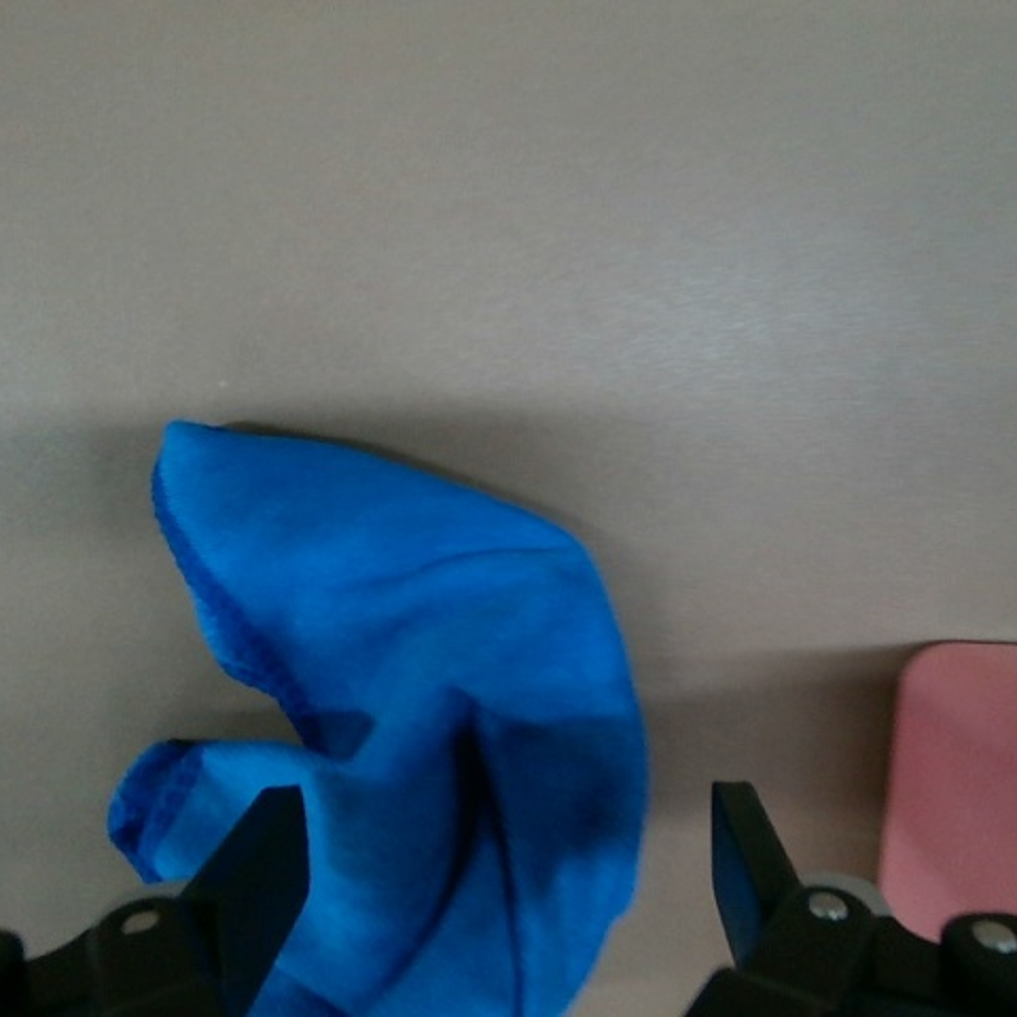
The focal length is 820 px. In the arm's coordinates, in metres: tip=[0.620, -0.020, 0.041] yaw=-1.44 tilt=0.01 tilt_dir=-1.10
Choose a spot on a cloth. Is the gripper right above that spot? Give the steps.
Cloth: at (412, 702)
Where the gripper would land: (510, 786)
Error right in the picture ≈ -0.020 m
Error up in the picture ≈ 0.018 m
Picture right, in the arm's axes = (cos(yaw), sin(yaw)) = (cos(-1.44), sin(-1.44)) = (0.130, -0.991)
Picture up, in the arm's axes = (-sin(yaw), cos(yaw)) = (0.991, 0.130)
Move = error right × picture right + error up × picture up = -0.020 × (0.130, -0.991) + 0.018 × (0.991, 0.130) = (0.015, 0.022) m
New position = tip + move = (0.620, -0.020) + (0.015, 0.022) = (0.635, 0.002) m
Length of the move = √(0.015² + 0.022²) = 0.027 m
Lined up (within 0.02 m)? 0.027 ≥ 0.02, so no
